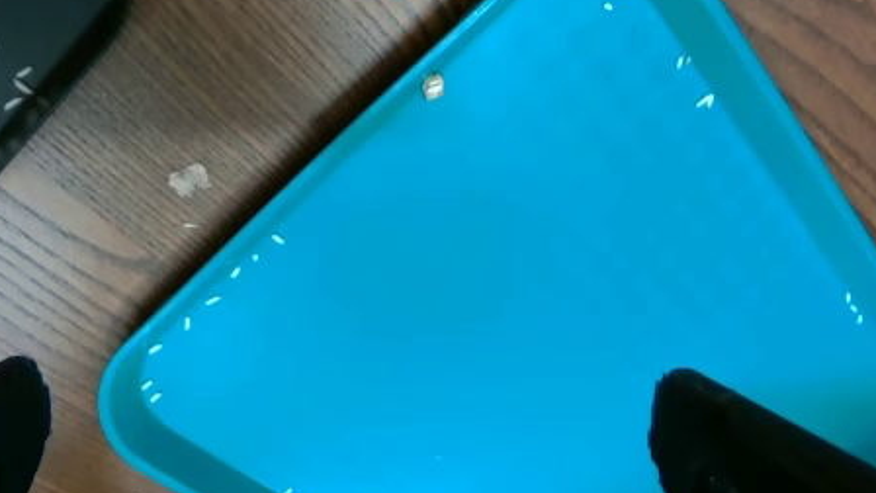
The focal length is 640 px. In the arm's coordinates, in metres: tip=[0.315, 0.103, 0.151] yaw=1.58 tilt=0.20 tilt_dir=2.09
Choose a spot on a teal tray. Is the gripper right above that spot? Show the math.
Teal tray: at (573, 227)
Where the gripper would land: (278, 111)
Gap right in the image ≈ 0.128 m
Gap up in the image ≈ -0.056 m
Image right, in the arm's axes = (cos(yaw), sin(yaw)) = (cos(1.58), sin(1.58)) = (-0.009, 1.000)
Image up, in the arm's axes = (-sin(yaw), cos(yaw)) = (-1.000, -0.009)
Move = gap right × image right + gap up × image up = 0.128 × (-0.009, 1.000) + (-0.056) × (-1.000, -0.009) = (0.055, 0.129) m
Goal = tip + move = (0.315, 0.103) + (0.055, 0.129) = (0.370, 0.232) m
Length of the move = √(0.055² + 0.129²) = 0.140 m
Lined up (within 0.02 m)? 0.140 ≥ 0.02, so no
